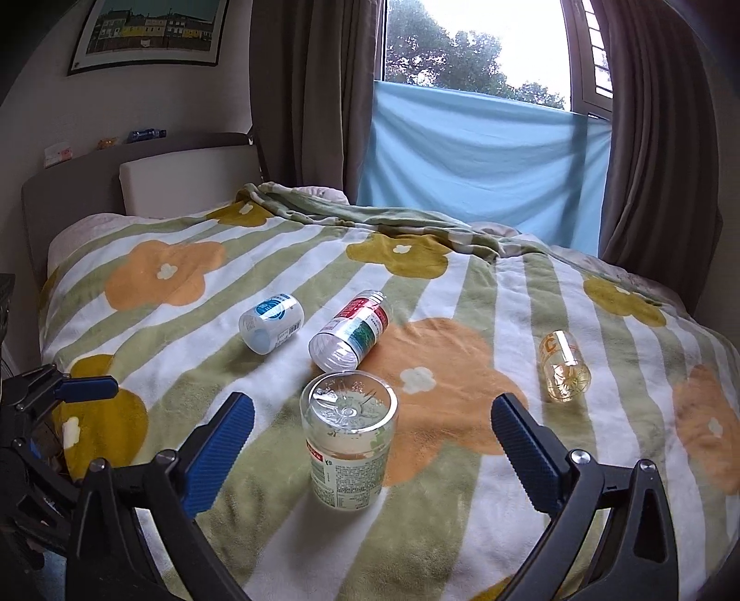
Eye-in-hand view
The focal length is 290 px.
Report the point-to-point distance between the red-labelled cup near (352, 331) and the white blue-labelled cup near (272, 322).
4.0 inches.

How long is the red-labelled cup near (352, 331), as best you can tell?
4.6 inches.

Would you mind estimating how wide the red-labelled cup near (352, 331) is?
2.3 inches.

